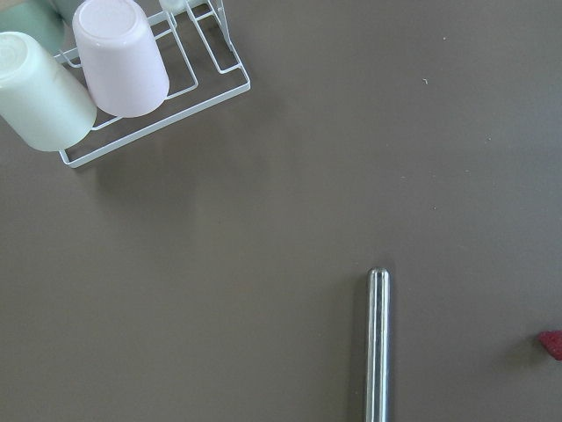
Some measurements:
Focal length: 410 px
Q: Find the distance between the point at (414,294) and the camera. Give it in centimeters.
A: 44.1
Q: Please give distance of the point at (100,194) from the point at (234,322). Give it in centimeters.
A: 20.6
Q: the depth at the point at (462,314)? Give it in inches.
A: 17.2
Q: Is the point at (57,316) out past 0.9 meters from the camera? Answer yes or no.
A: no
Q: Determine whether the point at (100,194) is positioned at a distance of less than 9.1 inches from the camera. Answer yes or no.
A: no
